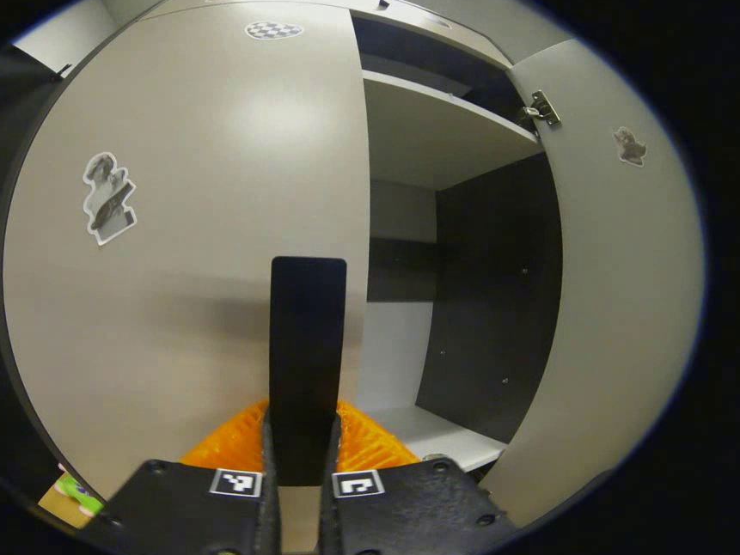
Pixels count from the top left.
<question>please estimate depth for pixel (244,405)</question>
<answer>4.9 inches.</answer>
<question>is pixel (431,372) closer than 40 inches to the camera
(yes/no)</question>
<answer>Yes.</answer>
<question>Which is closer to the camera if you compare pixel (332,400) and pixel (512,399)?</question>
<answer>Pixel (332,400) is closest.</answer>
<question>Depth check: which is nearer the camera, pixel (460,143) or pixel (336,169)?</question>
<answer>Pixel (336,169).</answer>
